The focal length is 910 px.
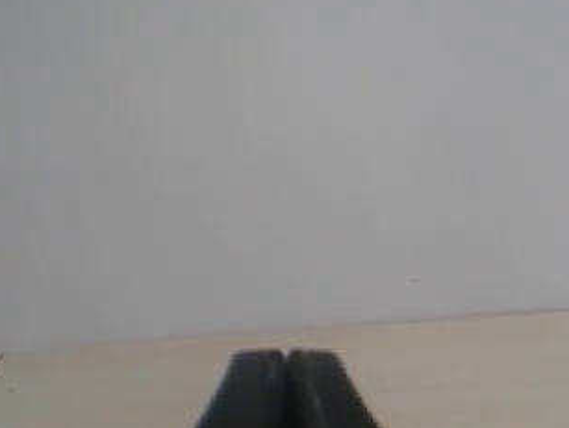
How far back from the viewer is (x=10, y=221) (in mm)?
720

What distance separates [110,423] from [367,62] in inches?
12.20

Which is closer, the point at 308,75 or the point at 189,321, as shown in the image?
the point at 308,75

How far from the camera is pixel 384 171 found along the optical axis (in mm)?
666

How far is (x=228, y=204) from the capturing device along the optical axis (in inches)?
27.24

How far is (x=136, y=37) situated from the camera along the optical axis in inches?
25.35

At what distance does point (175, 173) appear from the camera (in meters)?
0.686

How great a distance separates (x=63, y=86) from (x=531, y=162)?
342 mm

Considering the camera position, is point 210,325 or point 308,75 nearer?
point 308,75

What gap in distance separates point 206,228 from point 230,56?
0.139 m

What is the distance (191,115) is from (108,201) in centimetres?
9.9

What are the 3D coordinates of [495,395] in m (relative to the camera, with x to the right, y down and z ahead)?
(0.138, 0.118, 0.605)

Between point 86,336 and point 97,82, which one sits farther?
point 86,336

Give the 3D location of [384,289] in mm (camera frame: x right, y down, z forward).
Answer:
(77, 58, 707)

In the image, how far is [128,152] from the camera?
0.683 meters

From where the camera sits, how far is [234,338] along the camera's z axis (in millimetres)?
741

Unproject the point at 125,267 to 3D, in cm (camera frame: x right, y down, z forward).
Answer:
(-12.6, 4.2, 72.5)

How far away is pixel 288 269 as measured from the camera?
709 millimetres

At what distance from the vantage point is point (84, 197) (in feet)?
2.307

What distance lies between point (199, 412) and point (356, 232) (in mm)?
175

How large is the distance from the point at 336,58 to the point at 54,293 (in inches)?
11.90
